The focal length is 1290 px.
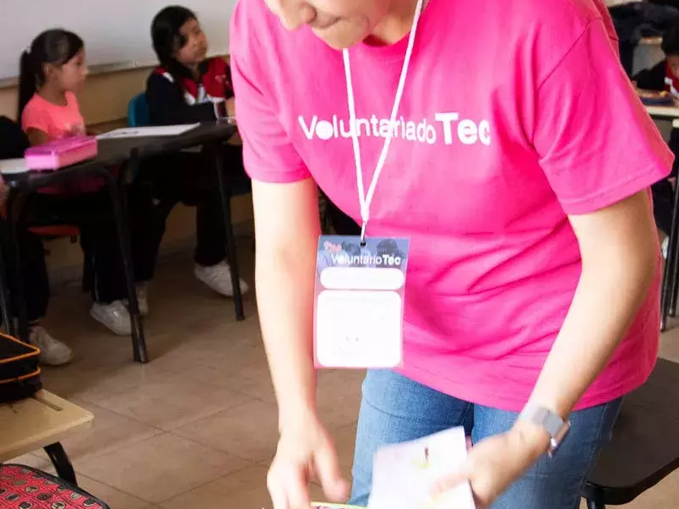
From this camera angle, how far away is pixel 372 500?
1240 mm

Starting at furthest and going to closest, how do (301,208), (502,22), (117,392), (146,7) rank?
(146,7)
(117,392)
(301,208)
(502,22)

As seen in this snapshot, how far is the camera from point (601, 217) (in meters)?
1.27

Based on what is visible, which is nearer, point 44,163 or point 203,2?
point 44,163

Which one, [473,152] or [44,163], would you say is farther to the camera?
[44,163]

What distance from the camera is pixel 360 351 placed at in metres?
1.41

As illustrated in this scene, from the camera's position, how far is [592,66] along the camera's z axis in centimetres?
124

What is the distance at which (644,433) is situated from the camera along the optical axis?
2.09 m

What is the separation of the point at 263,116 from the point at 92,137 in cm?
315

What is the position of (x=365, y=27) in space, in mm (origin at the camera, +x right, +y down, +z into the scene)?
(24, -215, 1232)

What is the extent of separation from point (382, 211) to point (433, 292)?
0.11m

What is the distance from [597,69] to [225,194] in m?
3.57

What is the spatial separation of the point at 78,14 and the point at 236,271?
1.15 meters

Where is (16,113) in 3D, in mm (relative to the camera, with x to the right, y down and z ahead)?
(-1194, -521, 4732)

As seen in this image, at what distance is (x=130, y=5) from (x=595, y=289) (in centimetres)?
404

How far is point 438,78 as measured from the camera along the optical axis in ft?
4.23

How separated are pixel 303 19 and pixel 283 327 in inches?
15.7

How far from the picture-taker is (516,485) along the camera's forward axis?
1.47 m

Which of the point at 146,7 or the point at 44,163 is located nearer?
the point at 44,163

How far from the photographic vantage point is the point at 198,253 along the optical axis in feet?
16.6

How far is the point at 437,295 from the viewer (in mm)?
1440

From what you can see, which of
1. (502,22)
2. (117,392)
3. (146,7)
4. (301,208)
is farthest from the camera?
(146,7)

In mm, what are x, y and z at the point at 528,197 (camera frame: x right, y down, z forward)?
(195, -59, 1340)
